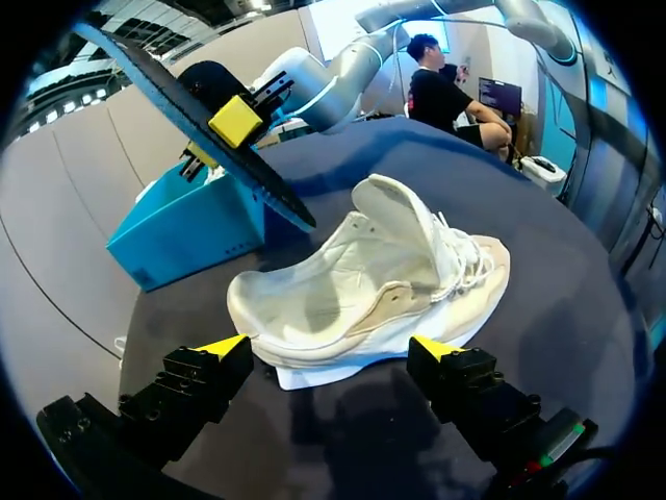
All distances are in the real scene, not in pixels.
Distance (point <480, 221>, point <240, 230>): 15 inches
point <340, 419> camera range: 6 inches
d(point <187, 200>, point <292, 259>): 7 inches
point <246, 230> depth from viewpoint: 13 inches
